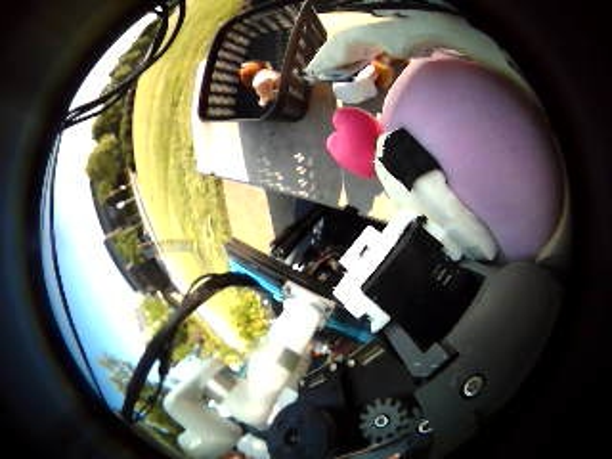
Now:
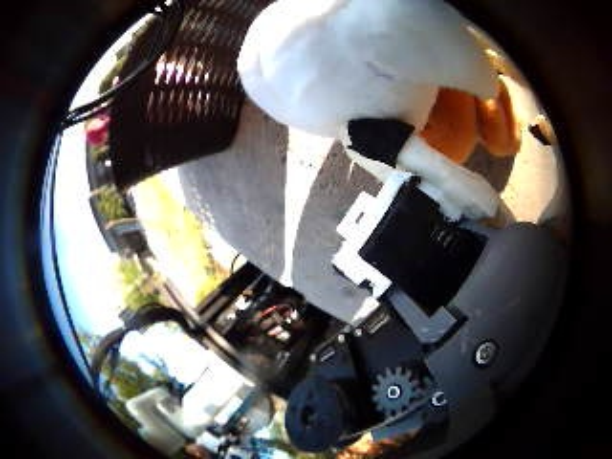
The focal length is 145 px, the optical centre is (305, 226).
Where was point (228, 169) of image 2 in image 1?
[301, 130]
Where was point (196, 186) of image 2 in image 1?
[266, 155]
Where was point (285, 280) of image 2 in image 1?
[343, 199]
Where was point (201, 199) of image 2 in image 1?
[271, 164]
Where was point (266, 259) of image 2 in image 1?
[328, 186]
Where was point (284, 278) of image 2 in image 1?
[342, 198]
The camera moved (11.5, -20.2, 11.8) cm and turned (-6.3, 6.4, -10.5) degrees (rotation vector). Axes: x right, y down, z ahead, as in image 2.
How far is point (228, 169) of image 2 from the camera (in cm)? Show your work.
Same point in image 1: (301, 130)
Lens distortion: too large to triangulate
Depth by eye ≈ 18.9 cm
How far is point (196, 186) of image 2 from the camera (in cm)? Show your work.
Same point in image 1: (266, 155)
Lens distortion: too large to triangulate
Depth by eye ≈ 25.9 cm
